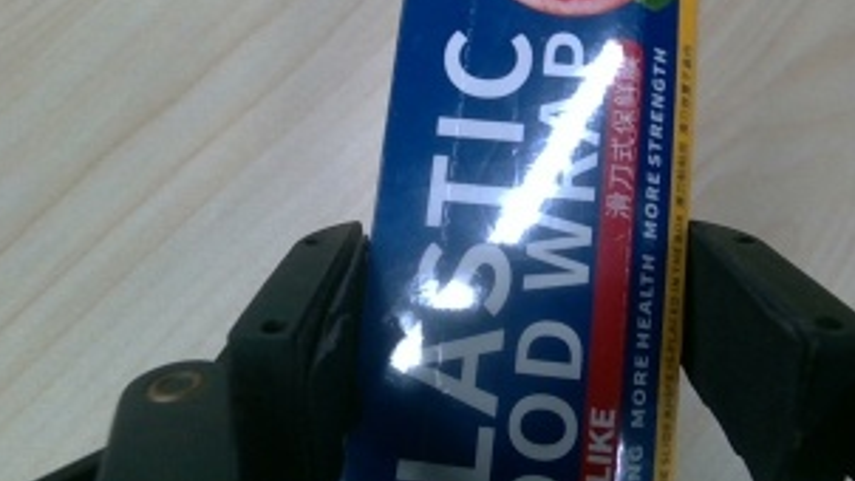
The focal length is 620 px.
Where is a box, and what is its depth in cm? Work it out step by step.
Position in the image: (508, 473)
Edge pixels: (375, 221), (684, 238)
Apparent size = sqrt((684 - 375)^2 + (238 - 221)^2) = 309 px
Physical size: about 4.1 cm
Distance from the camera = focal length * physical size / apparent size = 620 * 4.1 / 309 = 8.2 cm
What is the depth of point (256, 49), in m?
0.150
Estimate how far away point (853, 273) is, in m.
0.152
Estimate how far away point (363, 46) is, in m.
0.152
